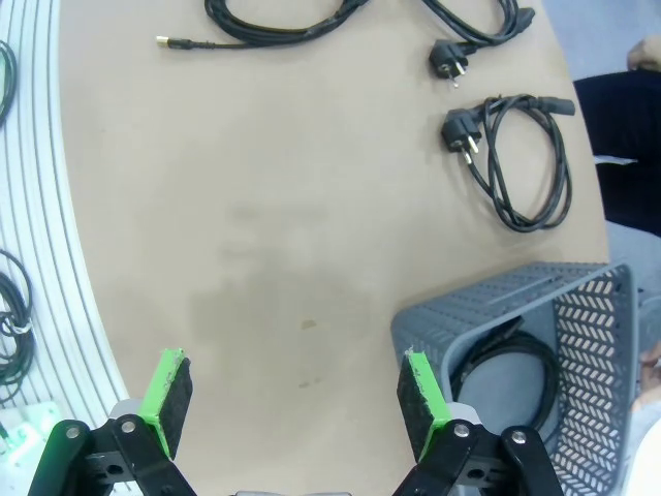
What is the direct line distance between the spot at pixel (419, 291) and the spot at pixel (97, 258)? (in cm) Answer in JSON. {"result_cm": 30.7}
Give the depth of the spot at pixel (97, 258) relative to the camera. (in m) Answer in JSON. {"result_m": 0.297}
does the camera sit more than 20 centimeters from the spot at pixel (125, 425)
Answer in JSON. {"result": false}
